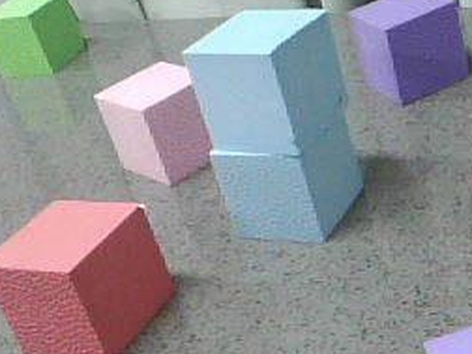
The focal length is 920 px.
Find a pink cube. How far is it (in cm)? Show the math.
Pixel: (150, 115)
Opposite edges: (136, 73), (181, 181)
Apparent size = sqrt((181 - 136)**2 + (181 - 73)**2) = 117 px
True size ~ 8.4 cm
Depth = focal length * true size / apparent size = 920 * 8.4 / 117 = 66.1 cm
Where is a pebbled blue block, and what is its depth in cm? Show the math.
Pixel: (268, 81)
Opposite edges: (199, 101), (339, 63)
Apparent size = sqrt((339 - 199)**2 + (101 - 63)**2) = 145 px
True size ~ 8.1 cm
Depth = focal length * true size / apparent size = 920 * 8.1 / 145 = 51.4 cm
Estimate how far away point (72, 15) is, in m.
0.92
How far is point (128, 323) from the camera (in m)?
0.49
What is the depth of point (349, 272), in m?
0.50
